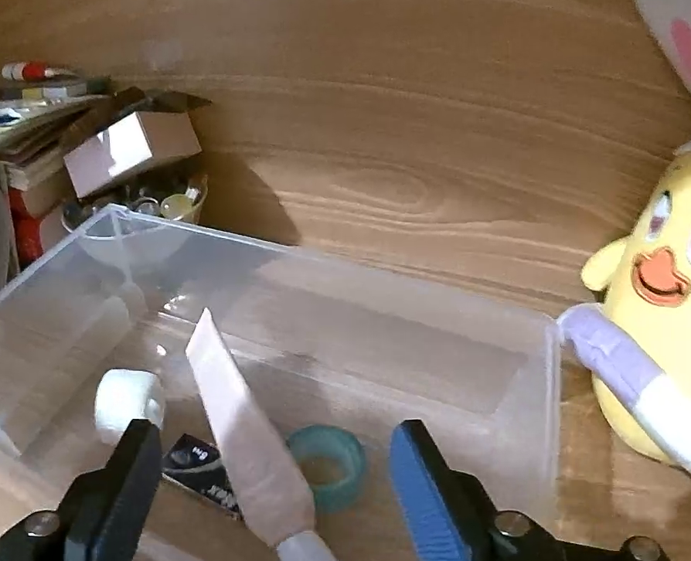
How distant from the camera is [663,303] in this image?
19.5 centimetres

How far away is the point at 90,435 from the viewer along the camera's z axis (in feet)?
0.73

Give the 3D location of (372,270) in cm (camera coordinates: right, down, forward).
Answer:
(1.3, -0.5, 23.0)

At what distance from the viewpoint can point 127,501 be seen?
0.08 m

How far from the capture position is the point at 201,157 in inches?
13.89

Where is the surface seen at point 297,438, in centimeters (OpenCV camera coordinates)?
(-2.1, 7.4, 21.4)

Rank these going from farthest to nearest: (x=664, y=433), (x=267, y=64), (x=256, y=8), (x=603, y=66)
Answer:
(x=267, y=64) > (x=256, y=8) > (x=603, y=66) > (x=664, y=433)

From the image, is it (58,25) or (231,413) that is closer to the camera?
(231,413)

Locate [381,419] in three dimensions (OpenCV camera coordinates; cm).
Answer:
(2.1, 7.5, 25.1)

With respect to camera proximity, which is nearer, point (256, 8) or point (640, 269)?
point (640, 269)

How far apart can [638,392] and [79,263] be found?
0.29 meters

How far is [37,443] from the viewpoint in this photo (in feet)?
0.69

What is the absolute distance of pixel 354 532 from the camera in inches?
7.79

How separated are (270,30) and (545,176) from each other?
0.675 feet

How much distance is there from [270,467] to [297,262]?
101 millimetres

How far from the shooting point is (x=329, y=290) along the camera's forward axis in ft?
0.80

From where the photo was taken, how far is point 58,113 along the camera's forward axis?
26.7cm

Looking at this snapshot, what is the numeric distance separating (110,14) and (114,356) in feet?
0.85

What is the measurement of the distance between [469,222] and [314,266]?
0.15 m

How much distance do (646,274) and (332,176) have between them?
22.1 cm

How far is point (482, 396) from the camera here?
252 mm

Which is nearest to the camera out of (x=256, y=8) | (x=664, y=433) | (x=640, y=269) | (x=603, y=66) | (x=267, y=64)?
(x=664, y=433)

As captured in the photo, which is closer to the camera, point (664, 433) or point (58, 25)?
point (664, 433)
